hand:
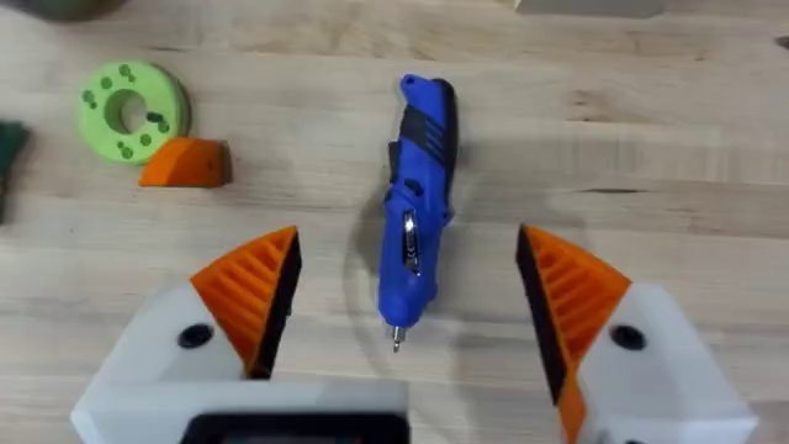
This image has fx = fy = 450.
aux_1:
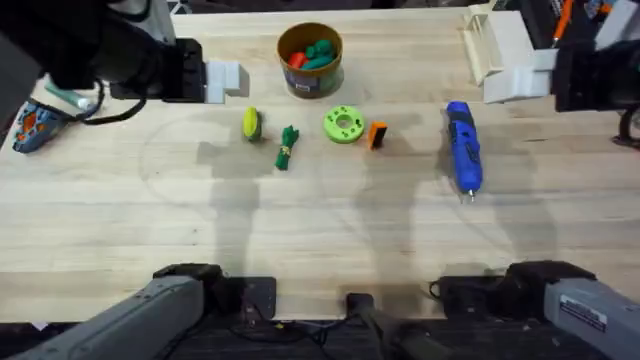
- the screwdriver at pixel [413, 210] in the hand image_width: 0.053 meters
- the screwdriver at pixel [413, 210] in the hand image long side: 0.197 meters
